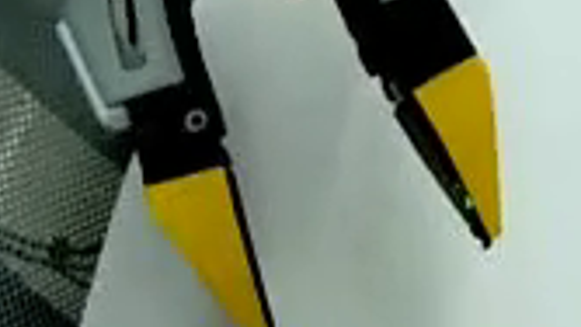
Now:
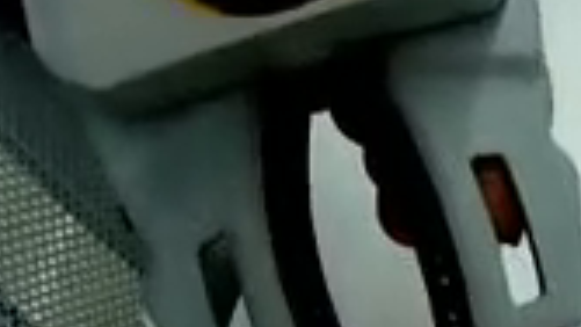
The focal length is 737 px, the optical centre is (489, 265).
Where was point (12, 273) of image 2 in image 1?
out of view
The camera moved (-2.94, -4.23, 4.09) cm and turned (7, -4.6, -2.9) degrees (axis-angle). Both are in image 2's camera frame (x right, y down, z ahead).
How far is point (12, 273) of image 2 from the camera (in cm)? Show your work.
In image 1: out of view, so can't triangulate
Depth ≈ 20.3 cm
